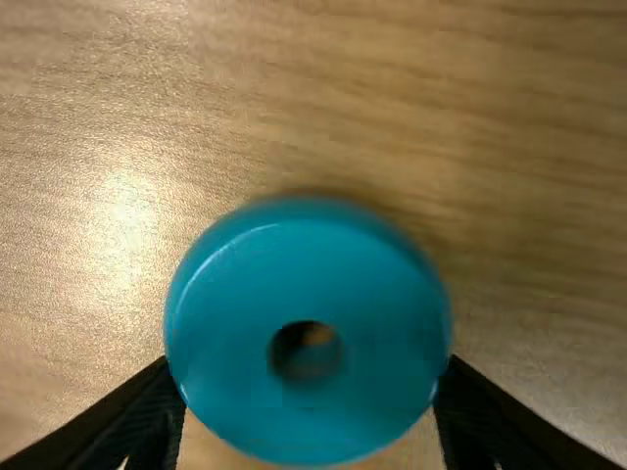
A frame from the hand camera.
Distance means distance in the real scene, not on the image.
**Question:** What is the distance between the spot at pixel 140,293 and the spot at pixel 300,426, measured point to point?
**Answer:** 2.0 in

**Question:** Ranking the spot at pixel 140,293 and the spot at pixel 320,283 by distance from the camera, which comes out farther?
**Answer:** the spot at pixel 140,293

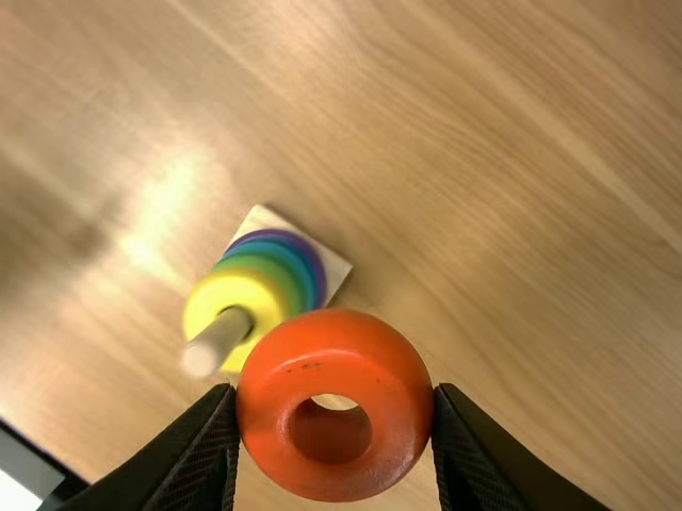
**Question:** What is the distance between the spot at pixel 631,209 and the peg located at 215,341, measured point to point?
**Answer:** 13.0 in

**Question:** Ranking the spot at pixel 179,386 and the peg located at 215,341 by distance from the camera, which comes out farther?
**Answer:** the spot at pixel 179,386

